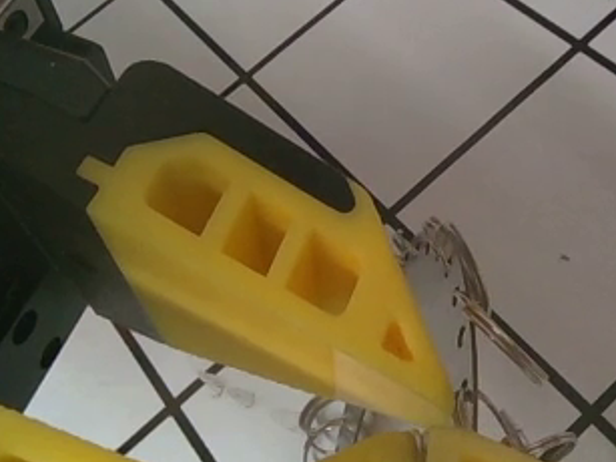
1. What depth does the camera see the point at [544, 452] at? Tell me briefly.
0.234 m, roughly.
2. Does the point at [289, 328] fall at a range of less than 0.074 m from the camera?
no
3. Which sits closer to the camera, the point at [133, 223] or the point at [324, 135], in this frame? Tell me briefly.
The point at [133, 223] is closest.
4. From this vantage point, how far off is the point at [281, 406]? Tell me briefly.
Roughly 0.271 m from the viewpoint.
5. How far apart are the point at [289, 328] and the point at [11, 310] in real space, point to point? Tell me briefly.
My estimate is 0.056 m.
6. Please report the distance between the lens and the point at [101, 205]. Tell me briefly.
Close to 0.113 m.
